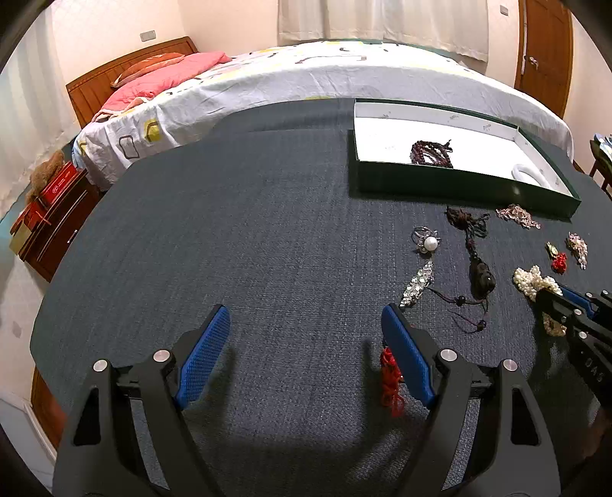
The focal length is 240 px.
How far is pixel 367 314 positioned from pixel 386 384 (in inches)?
1.93

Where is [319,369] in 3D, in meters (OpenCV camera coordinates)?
(0.008, 0.074, 0.129)

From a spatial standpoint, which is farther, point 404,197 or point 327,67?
point 327,67

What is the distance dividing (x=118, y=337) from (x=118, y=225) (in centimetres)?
18.1

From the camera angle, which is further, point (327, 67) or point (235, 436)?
point (327, 67)

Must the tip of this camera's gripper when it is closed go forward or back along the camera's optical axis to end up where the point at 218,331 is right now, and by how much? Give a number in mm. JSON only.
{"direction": "back", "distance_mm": 31}

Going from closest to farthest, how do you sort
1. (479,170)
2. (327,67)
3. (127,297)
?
(127,297) → (479,170) → (327,67)

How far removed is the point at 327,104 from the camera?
0.428 m

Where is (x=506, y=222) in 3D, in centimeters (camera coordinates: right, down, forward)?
(20.6, -2.6, 17.7)

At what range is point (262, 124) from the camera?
0.392m

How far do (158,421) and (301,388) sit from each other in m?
0.097

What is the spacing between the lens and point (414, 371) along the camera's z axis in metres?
0.072

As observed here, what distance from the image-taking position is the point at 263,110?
461mm

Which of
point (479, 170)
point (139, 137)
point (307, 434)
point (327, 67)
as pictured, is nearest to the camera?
point (307, 434)

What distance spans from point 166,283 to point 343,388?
0.550 feet

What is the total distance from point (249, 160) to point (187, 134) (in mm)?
483

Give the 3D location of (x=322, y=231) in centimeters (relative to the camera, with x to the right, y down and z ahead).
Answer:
(1.4, -1.3, 19.6)

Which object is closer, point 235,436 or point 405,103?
point 235,436

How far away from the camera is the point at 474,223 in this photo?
17.7 centimetres

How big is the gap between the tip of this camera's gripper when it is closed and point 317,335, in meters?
0.026

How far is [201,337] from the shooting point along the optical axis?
0.085 meters

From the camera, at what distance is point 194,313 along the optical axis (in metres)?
0.162

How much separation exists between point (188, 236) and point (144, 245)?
63mm

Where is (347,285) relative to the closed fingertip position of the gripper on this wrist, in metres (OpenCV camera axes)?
(0.030, -0.008, 0.032)

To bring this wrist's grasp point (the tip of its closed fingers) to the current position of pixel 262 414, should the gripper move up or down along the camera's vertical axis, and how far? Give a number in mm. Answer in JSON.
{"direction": "down", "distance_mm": 65}

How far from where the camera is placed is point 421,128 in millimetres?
303

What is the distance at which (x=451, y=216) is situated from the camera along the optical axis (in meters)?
0.185
